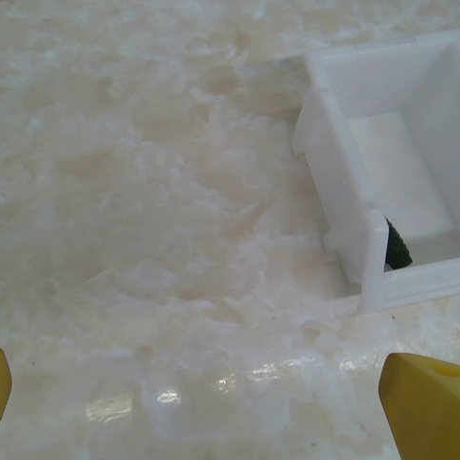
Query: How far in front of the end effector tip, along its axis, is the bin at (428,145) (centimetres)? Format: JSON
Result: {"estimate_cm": 24.8}
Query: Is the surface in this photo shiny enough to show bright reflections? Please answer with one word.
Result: Yes
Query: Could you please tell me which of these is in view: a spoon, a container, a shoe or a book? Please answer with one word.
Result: Container
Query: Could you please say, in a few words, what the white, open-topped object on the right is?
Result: A white plastic bin
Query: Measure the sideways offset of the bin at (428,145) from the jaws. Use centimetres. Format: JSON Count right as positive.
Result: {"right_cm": 19.8}
